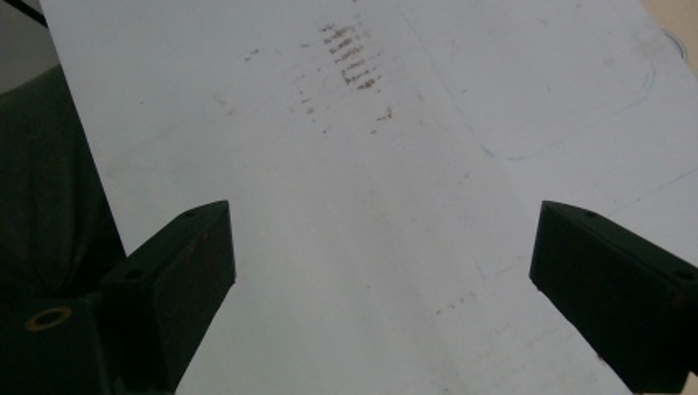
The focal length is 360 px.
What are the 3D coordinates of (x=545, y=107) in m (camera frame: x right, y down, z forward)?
(0.172, -0.078, 0.310)

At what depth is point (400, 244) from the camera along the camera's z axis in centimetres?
28.8

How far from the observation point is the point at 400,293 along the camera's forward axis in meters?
0.281

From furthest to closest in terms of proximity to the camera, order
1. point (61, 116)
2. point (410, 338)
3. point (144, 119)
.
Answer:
point (61, 116) > point (144, 119) > point (410, 338)

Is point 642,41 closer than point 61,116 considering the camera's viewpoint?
Yes

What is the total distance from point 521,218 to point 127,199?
0.326m

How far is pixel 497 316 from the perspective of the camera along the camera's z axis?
0.277m

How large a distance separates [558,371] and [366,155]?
0.734 feet

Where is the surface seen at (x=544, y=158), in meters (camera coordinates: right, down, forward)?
(0.166, -0.032, 0.302)

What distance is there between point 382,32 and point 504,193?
179 millimetres

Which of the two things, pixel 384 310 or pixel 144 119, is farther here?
pixel 144 119

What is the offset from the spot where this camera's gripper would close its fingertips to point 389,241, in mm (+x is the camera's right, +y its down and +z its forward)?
(24, 29, 176)

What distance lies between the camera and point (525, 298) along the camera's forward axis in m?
0.280

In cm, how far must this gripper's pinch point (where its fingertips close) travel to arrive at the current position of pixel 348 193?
18.4

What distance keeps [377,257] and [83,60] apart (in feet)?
1.038

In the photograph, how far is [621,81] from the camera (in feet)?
1.035

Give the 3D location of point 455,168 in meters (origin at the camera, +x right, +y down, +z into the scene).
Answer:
(0.089, -0.024, 0.300)

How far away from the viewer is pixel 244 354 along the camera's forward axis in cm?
27.3

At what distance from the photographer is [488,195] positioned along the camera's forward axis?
296 millimetres

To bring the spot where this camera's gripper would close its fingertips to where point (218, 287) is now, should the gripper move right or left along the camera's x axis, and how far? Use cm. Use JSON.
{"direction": "left", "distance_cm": 4.1}

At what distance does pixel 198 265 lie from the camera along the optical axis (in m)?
0.077

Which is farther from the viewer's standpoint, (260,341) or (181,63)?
(181,63)

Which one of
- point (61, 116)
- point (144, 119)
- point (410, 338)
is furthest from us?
point (61, 116)

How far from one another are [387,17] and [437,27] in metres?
0.046

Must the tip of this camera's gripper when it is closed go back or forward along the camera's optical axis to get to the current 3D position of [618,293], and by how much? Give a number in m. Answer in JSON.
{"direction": "back", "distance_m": 0.041}

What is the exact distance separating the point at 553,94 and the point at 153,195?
0.354 meters

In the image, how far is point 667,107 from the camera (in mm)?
310
